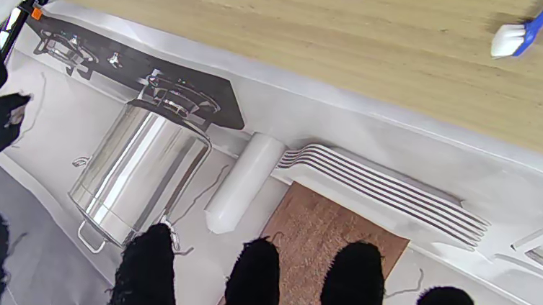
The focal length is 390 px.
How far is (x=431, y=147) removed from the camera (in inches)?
20.56

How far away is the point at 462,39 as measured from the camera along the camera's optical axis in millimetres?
334

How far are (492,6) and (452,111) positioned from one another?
20.4 cm

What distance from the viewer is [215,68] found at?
0.689 meters

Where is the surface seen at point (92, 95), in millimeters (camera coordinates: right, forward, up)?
(-371, 778, 121)

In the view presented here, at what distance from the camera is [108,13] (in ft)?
2.626

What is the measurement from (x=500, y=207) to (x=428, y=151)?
0.097 m

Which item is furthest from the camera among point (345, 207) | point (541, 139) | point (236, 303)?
point (345, 207)

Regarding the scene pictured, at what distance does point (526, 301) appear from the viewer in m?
0.466

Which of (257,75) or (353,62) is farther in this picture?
(257,75)

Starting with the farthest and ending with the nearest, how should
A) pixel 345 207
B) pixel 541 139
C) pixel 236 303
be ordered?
pixel 345 207 → pixel 541 139 → pixel 236 303

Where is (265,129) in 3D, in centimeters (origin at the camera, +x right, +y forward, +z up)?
(-1.2, 62.9, 3.4)

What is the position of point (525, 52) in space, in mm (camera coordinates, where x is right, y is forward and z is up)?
(171, 313, 67)

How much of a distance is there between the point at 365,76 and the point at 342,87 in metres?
0.079

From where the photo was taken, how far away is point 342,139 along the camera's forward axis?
0.574 metres

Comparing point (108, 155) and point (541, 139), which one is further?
point (108, 155)

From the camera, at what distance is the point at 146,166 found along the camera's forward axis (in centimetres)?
60.9

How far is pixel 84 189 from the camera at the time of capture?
0.616 meters

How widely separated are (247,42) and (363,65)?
0.641 feet

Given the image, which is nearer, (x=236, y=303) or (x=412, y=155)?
(x=236, y=303)

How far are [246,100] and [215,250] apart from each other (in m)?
0.252

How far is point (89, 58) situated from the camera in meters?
0.797
